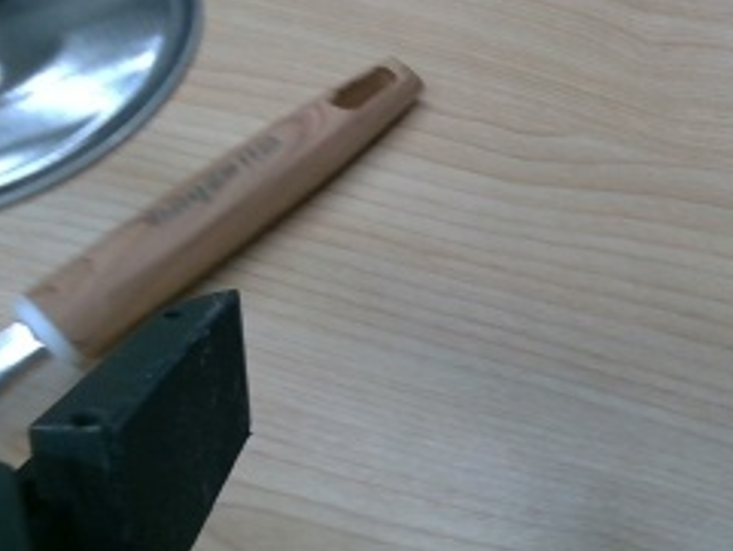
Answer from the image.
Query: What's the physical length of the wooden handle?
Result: Around 118 mm long.
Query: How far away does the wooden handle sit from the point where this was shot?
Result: Maybe 146 mm.
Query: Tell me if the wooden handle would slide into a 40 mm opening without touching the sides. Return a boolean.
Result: true
